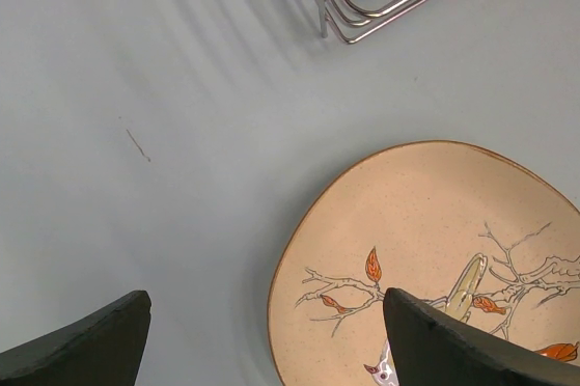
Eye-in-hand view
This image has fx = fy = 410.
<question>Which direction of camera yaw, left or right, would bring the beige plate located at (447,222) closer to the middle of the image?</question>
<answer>Right</answer>
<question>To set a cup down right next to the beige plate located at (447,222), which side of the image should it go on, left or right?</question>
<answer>Right</answer>
